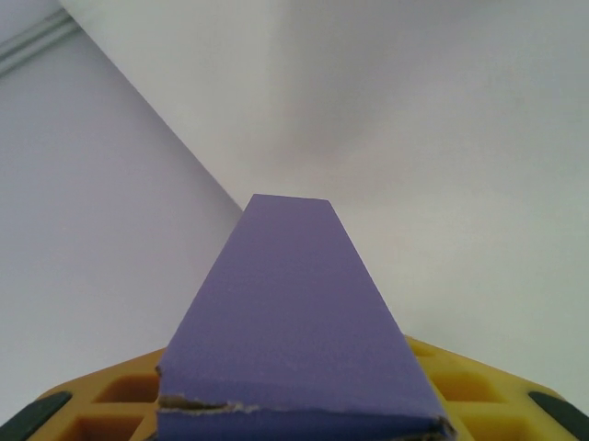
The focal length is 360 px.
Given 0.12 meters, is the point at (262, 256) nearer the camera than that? Yep.
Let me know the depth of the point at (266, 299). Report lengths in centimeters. Roughly 7.1 centimeters from the viewpoint.
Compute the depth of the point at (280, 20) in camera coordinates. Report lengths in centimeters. Approximately 21.0 centimeters.
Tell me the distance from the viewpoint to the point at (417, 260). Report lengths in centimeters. 29.5 centimeters.
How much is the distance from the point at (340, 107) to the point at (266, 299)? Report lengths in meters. ~0.181 meters
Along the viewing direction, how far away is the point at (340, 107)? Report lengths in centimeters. The camera is 22.6 centimeters from the point at (340, 107).
